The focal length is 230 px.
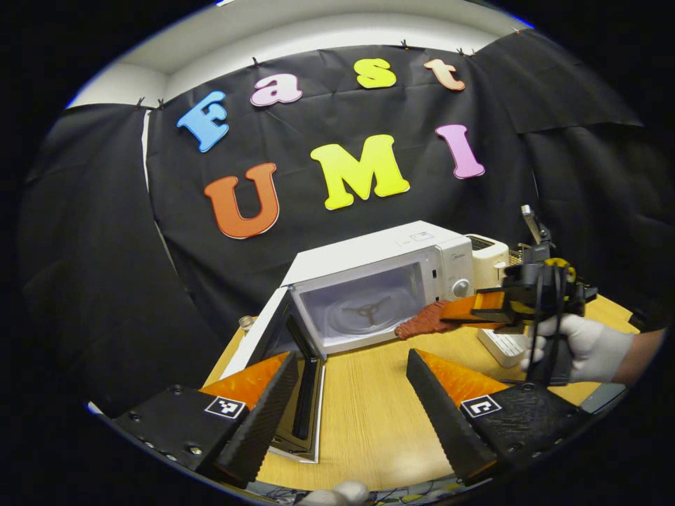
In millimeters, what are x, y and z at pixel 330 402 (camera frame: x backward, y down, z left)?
(-345, 328, 22)

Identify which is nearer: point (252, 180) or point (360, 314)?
point (360, 314)

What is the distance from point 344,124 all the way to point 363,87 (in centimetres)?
24.0

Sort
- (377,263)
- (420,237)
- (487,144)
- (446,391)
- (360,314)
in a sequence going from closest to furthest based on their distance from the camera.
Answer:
1. (446,391)
2. (377,263)
3. (420,237)
4. (360,314)
5. (487,144)

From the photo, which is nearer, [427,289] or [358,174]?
[427,289]

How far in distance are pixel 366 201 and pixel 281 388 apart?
793 mm

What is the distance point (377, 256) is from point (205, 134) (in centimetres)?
89.0

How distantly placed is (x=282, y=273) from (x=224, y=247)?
25.5cm

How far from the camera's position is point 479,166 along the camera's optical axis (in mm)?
755

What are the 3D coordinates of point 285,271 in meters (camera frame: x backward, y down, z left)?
(-0.832, 0.079, 0.199)

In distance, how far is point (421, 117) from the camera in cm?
73.2

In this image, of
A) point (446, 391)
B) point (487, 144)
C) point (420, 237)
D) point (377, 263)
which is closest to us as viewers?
point (446, 391)

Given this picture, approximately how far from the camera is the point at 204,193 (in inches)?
29.13

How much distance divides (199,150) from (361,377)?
3.386ft

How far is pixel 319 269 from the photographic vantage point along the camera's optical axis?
444 millimetres

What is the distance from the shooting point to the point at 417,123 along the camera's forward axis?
2.438 feet

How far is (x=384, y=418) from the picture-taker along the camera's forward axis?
275 mm

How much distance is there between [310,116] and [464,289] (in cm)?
85.2

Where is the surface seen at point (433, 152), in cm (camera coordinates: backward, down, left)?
(-76.6, -46.5, -37.9)

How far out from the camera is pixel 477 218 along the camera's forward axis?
81.2 centimetres

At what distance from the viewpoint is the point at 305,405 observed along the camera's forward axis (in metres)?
0.307

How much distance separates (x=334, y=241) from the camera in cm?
83.7

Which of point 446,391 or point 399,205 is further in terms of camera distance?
point 399,205
